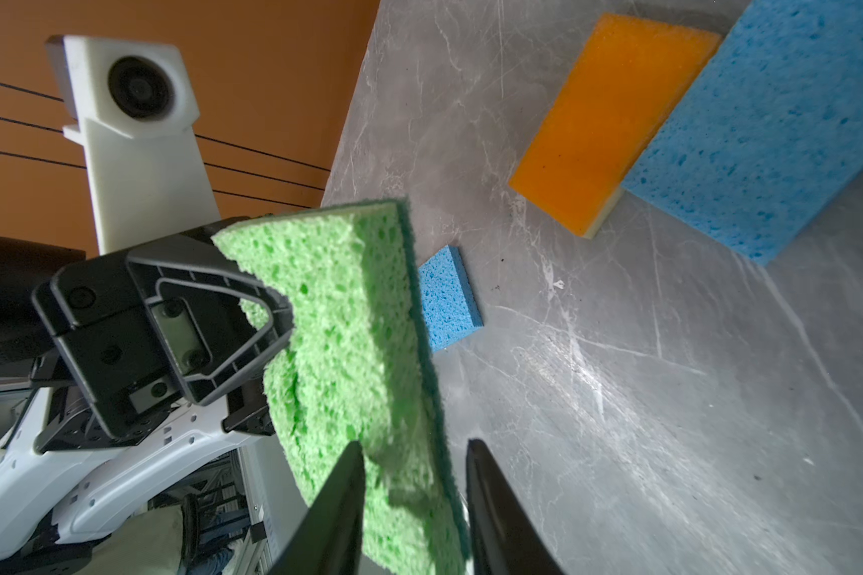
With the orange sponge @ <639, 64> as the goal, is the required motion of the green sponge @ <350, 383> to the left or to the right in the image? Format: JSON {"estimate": "right"}
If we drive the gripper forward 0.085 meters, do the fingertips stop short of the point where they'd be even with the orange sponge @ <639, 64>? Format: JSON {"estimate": true}
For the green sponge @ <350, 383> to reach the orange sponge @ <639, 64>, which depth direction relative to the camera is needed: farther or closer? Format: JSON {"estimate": "farther"}
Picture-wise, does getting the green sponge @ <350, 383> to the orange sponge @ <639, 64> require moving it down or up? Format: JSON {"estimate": "up"}
